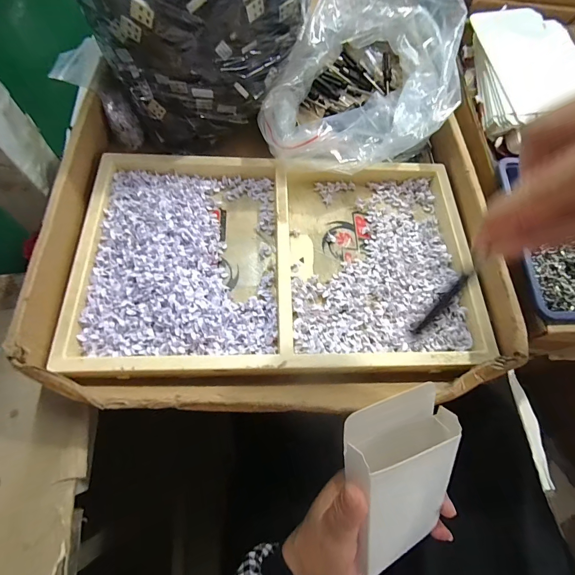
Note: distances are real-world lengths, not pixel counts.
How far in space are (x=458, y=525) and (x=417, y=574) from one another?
67 millimetres

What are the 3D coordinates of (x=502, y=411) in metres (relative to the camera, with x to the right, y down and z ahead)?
(0.388, 0.223, 0.581)

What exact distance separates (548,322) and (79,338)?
1.105ft

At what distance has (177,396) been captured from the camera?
0.216m

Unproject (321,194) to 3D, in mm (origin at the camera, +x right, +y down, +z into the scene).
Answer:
(33, -91, 315)

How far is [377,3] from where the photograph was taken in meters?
0.310

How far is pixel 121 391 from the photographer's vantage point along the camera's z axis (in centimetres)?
21.2

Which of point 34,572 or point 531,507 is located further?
point 531,507

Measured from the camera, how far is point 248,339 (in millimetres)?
246

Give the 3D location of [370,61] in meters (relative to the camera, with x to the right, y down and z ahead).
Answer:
(0.104, -0.282, 0.402)

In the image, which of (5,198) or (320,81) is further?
(320,81)

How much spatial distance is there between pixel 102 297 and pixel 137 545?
0.715 metres

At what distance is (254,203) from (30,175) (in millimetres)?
169

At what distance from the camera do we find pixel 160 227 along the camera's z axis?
266 mm

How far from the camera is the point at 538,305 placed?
0.752 ft

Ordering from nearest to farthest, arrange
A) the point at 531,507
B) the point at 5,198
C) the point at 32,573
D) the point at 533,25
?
the point at 32,573
the point at 5,198
the point at 533,25
the point at 531,507

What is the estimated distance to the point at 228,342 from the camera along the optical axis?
24.4 cm

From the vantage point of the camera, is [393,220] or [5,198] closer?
[5,198]

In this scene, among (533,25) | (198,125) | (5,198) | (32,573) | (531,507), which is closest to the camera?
(32,573)

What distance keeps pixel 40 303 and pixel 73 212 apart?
0.081 metres

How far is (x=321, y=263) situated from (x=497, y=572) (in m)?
0.340

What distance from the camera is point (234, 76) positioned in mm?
265

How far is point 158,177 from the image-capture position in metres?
0.301
